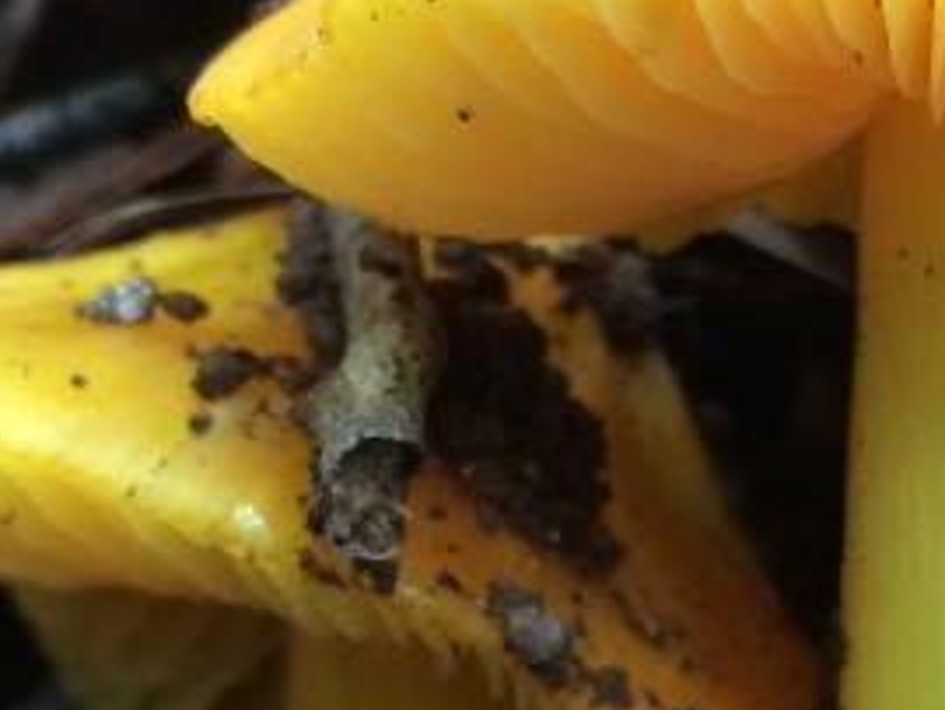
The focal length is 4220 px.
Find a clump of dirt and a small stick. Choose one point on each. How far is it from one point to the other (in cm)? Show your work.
Clump of dirt: pixel (516, 421), depth: about 14.1 cm
Small stick: pixel (369, 382), depth: about 13.4 cm
Offset across the image: about 0.4 cm
Depth offset = 14.1 - 13.4 = 0.7 cm
Distance = sqrt(offset across the image^2 + depth offset^2) = sqrt(0.4^2 + 0.7^2) = 0.8 cm
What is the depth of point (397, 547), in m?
0.132
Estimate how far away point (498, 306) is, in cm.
14.4
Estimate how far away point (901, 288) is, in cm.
13.7
